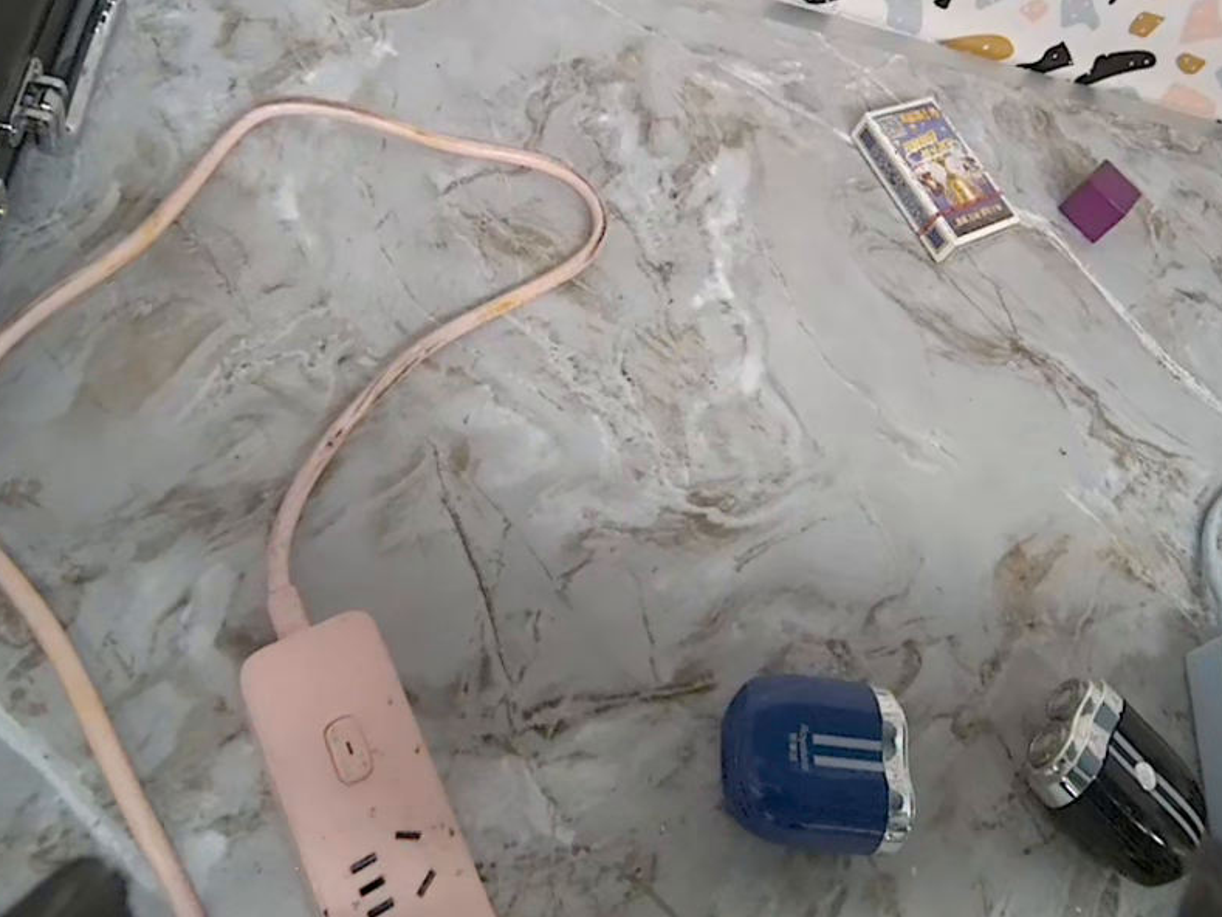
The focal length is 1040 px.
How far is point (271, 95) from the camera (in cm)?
45.8
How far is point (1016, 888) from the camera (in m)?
0.408
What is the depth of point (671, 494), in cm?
43.5
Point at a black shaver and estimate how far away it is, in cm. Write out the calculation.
Pixel: (1117, 786)
Endpoints: (1072, 837), (1166, 740)
Apparent span = √((1166 - 1072)² + (837 - 740)²) = 135 px
Actual span ≈ 5.4 cm
Distance from the camera = focal length × actual span / apparent span = 1040 × 5.4 / 135 = 41.6 cm
